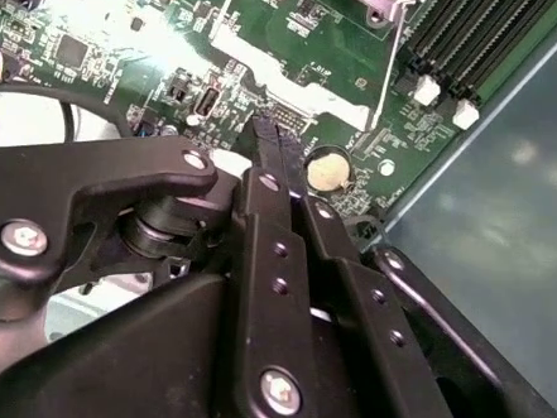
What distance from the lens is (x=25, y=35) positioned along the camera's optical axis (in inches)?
7.59

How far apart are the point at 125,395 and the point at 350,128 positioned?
0.183 m

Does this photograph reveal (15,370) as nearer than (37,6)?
Yes

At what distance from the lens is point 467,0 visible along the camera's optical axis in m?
0.197

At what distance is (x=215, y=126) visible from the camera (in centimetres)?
22.1

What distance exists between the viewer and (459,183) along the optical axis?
220mm

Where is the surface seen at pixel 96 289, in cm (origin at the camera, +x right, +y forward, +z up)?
(-6.1, 16.5, -2.7)

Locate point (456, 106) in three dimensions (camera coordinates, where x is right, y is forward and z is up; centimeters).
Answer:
(7.0, 20.6, 4.1)

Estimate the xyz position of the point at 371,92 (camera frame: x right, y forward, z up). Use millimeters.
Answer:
(39, 217, 50)

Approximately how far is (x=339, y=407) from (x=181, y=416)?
0.026m

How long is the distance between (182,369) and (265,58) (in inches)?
6.35

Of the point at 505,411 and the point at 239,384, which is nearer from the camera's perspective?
the point at 239,384

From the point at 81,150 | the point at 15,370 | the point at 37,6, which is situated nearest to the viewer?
the point at 15,370

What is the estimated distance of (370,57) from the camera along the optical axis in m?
0.208

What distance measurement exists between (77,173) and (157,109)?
0.442ft

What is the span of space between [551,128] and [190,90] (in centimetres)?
13.9

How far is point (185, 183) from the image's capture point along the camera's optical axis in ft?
0.342

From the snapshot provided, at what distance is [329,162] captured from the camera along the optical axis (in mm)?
228

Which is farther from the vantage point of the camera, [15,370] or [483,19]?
[483,19]

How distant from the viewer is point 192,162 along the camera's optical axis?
0.112m

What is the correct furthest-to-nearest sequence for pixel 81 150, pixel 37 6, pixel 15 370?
1. pixel 37 6
2. pixel 81 150
3. pixel 15 370

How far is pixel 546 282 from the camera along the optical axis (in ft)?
0.538
